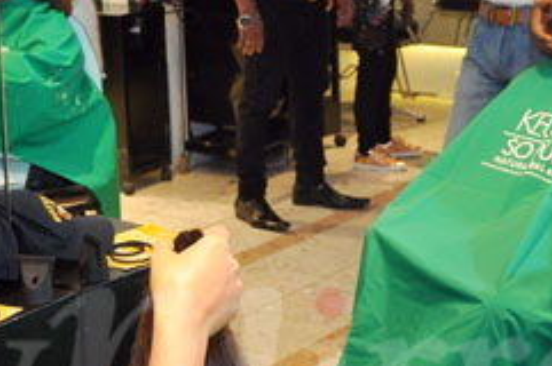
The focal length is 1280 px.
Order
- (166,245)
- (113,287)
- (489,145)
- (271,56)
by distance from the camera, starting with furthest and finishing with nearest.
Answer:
1. (271,56)
2. (489,145)
3. (113,287)
4. (166,245)

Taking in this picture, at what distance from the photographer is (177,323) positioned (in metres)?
1.27

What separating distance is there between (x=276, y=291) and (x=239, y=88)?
58 cm

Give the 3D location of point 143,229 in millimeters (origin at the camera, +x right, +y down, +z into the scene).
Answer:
(-244, 86, 2358)

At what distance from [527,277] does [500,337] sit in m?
0.12

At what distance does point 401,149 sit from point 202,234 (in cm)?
146

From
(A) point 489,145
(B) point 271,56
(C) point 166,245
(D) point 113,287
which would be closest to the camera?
(C) point 166,245

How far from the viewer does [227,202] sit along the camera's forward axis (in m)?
3.25

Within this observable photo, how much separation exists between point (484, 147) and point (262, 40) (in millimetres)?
695

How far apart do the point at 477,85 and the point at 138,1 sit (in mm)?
861

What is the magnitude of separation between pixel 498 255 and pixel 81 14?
1187mm

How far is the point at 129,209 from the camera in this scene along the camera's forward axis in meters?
3.26

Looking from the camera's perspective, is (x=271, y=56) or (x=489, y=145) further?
(x=271, y=56)

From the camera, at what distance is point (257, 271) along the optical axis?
132 inches

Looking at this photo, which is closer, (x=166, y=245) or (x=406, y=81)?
(x=166, y=245)

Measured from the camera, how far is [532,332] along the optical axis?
7.05 feet

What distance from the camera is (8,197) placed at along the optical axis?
210cm

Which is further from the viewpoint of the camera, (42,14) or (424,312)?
(42,14)

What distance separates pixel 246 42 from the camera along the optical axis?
119 inches

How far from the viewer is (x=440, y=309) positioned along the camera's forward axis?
2274mm

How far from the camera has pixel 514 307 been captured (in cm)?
217

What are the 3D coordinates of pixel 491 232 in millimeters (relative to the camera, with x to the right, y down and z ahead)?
(380, 89, 2346)

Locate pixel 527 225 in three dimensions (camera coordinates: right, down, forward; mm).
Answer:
(434, 76, 2298)
